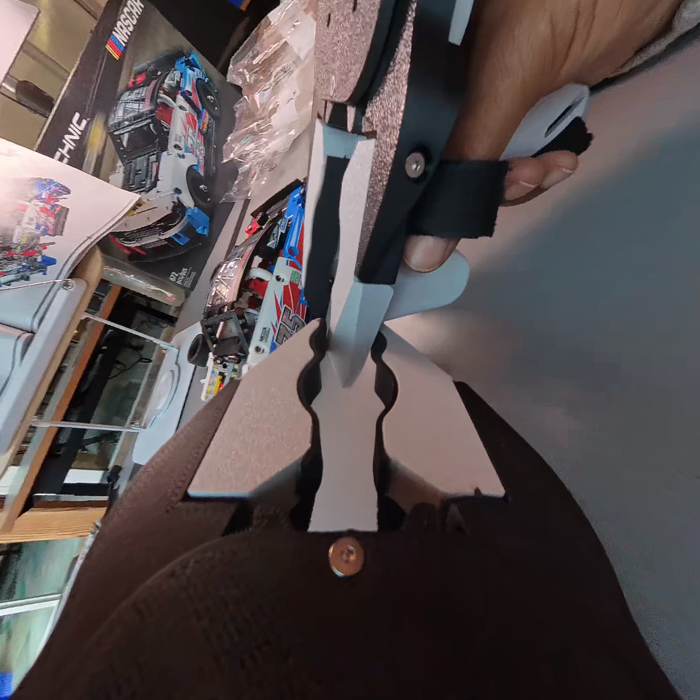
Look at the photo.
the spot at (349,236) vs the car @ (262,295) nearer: the spot at (349,236)
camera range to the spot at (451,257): 12.4 cm
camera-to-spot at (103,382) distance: 146.1 cm
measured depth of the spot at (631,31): 9.2 cm
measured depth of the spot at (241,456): 7.1 cm
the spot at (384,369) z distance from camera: 10.2 cm
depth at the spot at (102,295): 154.0 cm
